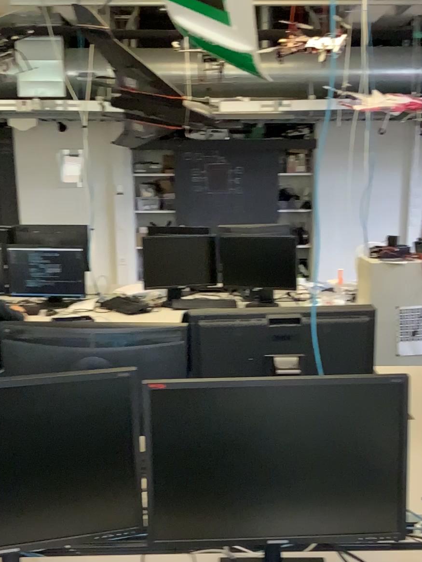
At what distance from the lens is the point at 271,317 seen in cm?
222

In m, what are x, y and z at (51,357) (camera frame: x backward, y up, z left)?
(-2.26, -0.22, 0.47)

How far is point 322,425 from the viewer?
1585 mm

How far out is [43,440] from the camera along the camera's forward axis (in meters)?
1.53

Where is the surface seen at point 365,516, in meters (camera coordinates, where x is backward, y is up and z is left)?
(-1.59, -0.50, -0.33)

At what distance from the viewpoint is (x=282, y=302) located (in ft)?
7.65

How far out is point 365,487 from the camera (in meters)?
1.59

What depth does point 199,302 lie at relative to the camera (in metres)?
2.33

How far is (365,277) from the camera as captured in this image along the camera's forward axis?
4.60 meters

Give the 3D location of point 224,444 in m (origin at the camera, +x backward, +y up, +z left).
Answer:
(-1.58, -0.34, -0.03)

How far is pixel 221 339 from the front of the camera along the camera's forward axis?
87.0 inches

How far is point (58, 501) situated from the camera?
155 centimetres
